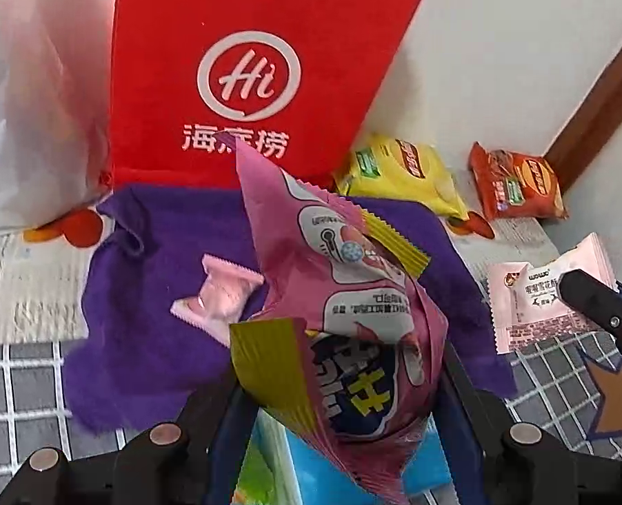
How far does the camera sit from point (x=250, y=121)? It's roughly 355 millimetres from the lens.
Which one is farther, camera-wise: point (x=139, y=305) or point (x=602, y=264)? My answer is point (x=139, y=305).
What distance separates point (x=472, y=134) from the camera? Somewhere near 590 millimetres.
Quick one: depth of point (x=467, y=274)? It's about 415 millimetres away.
Is it point (x=114, y=156) or point (x=496, y=457) that's farther from the camera? That would be point (x=114, y=156).
